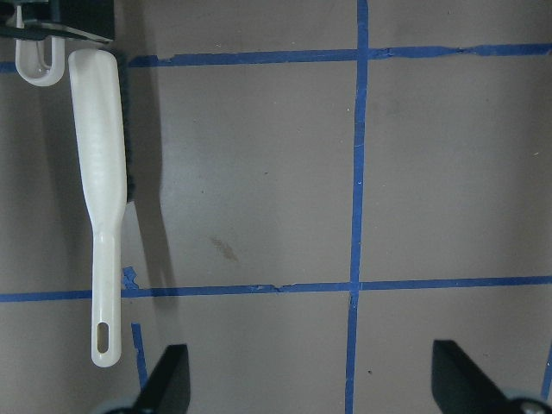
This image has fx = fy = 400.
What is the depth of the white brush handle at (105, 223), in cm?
34.0
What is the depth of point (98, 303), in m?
0.353
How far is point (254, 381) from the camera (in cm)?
47.6
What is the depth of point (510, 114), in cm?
38.9
